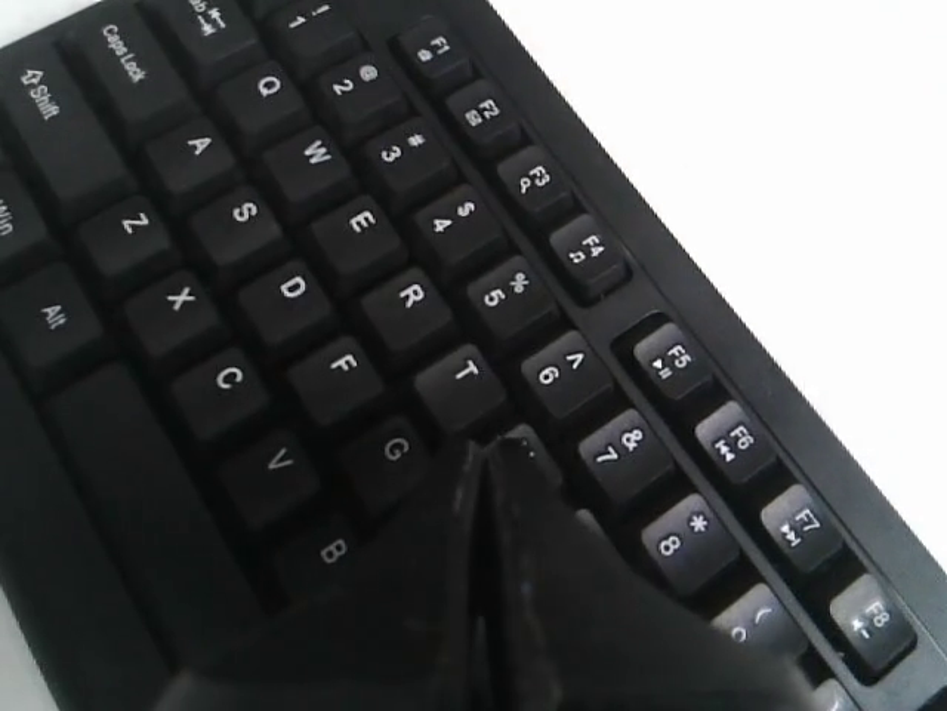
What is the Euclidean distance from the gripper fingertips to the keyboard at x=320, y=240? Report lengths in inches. 2.6
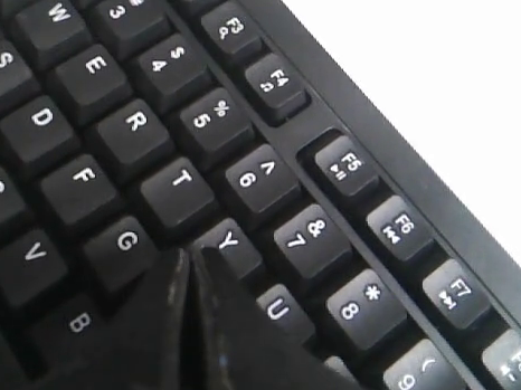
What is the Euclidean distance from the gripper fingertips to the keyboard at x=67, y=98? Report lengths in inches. 2.5
